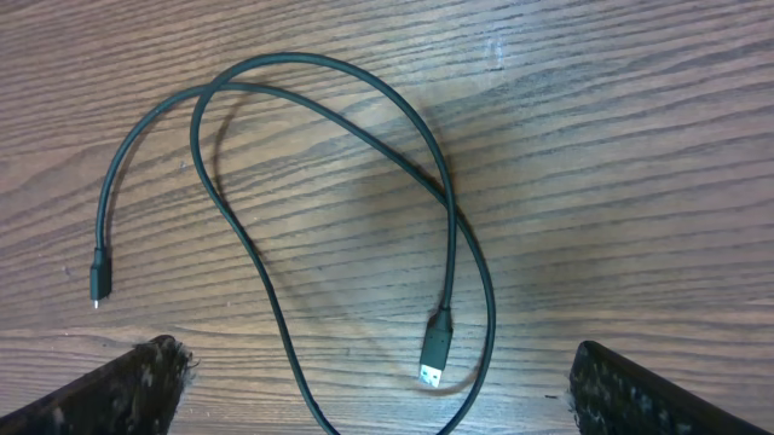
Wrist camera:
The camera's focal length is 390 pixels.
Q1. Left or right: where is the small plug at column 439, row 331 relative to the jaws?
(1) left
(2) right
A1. (2)

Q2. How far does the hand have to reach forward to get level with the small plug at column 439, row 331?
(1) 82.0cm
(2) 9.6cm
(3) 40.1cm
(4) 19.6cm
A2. (2)

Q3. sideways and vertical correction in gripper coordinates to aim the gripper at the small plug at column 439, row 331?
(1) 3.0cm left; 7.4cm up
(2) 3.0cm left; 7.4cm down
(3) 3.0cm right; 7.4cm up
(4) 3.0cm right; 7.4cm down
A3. (4)

